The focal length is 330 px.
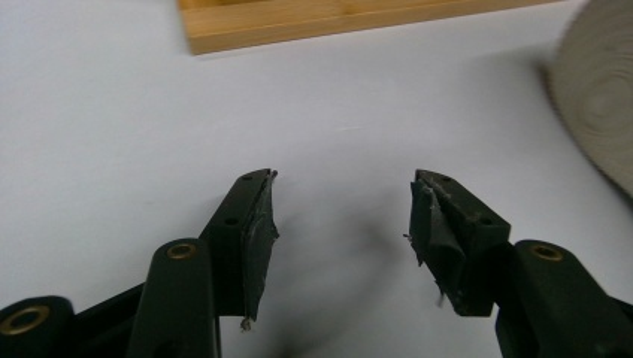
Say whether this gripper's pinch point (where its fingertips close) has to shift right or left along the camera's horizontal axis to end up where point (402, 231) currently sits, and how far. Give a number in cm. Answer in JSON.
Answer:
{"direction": "right", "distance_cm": 2.1}

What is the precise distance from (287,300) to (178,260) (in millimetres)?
49

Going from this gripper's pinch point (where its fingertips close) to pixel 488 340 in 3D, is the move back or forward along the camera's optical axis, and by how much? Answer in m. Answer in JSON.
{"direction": "back", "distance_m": 0.023}

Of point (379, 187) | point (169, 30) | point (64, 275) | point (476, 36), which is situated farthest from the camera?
point (476, 36)

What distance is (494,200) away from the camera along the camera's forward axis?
12.9cm

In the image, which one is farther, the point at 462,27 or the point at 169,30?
the point at 462,27

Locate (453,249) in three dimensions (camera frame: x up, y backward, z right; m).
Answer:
(-0.016, -0.071, 0.030)

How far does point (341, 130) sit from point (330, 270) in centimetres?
5.8

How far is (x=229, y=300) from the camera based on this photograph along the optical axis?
0.070 m

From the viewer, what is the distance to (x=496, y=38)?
18.2 centimetres

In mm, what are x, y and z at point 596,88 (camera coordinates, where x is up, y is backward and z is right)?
(38, -135, 118)

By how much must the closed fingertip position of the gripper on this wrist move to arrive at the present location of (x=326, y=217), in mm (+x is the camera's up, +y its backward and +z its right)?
(-6, -3, -6)

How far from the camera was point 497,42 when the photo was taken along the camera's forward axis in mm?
180

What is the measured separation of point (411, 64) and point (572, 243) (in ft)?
0.341

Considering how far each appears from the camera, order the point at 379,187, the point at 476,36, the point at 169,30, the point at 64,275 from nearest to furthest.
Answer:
the point at 64,275 < the point at 379,187 < the point at 169,30 < the point at 476,36

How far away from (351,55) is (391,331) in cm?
12.3

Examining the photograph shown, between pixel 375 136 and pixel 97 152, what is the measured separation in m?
0.108

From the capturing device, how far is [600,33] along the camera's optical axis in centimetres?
13.2

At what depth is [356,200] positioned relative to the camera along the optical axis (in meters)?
0.121

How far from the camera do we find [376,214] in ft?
0.392

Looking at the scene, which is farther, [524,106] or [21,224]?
[524,106]

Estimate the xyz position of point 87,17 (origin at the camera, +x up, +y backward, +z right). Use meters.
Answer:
(0.077, -0.153, -0.109)

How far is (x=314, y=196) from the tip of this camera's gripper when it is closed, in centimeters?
1.2

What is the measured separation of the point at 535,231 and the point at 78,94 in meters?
0.190

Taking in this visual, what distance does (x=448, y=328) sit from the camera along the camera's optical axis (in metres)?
0.103

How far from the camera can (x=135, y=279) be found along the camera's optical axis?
99 millimetres
